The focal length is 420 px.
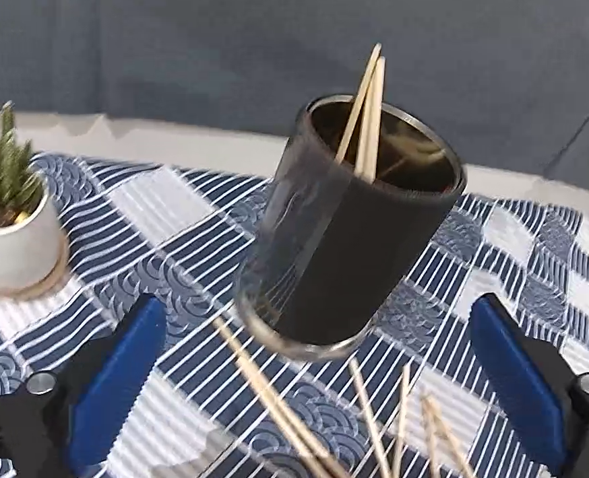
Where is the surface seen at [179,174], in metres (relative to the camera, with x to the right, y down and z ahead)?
(-0.113, -0.061, 0.393)

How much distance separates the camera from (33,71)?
1.144 feet

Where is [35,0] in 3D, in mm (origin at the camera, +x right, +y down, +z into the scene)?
(-256, -218, 292)

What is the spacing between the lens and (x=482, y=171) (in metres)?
0.585

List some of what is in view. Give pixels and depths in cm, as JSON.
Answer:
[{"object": "potted cactus", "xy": [4, 205], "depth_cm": 21.7}, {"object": "black cylindrical holder", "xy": [351, 246], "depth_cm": 22.4}, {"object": "blue-and-white patterned tablecloth", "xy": [1, 340], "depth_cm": 23.1}]

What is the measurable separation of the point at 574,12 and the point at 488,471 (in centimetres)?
53.4

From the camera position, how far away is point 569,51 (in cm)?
43.4

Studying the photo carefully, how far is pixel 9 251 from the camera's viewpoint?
0.219 meters

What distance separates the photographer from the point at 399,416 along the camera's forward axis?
0.949 ft

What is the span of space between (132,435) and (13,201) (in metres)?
0.164

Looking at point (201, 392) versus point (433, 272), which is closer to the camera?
point (201, 392)

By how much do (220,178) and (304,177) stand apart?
20.8cm

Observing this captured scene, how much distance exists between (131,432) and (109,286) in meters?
0.114

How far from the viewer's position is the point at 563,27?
404mm

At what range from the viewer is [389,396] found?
0.988ft

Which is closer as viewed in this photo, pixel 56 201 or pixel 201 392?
pixel 201 392

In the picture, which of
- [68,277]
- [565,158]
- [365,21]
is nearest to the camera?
[68,277]

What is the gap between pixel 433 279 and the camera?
16.01 inches
